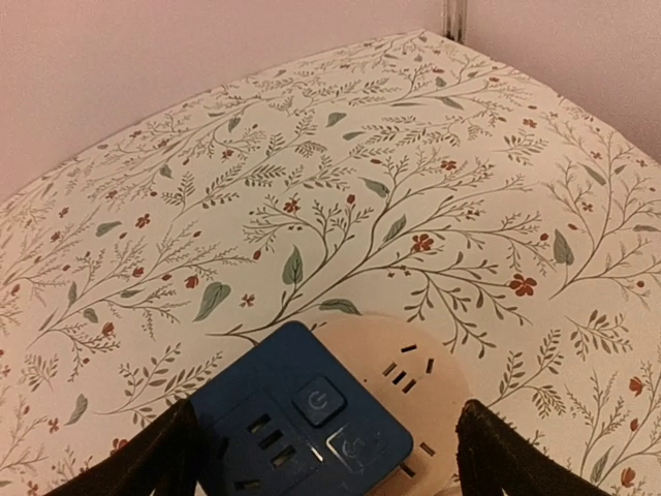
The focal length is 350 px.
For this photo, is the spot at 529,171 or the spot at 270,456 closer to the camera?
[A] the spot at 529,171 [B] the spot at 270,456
B

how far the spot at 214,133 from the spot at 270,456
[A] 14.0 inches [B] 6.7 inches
A

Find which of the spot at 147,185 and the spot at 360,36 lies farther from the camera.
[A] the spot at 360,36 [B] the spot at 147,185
A

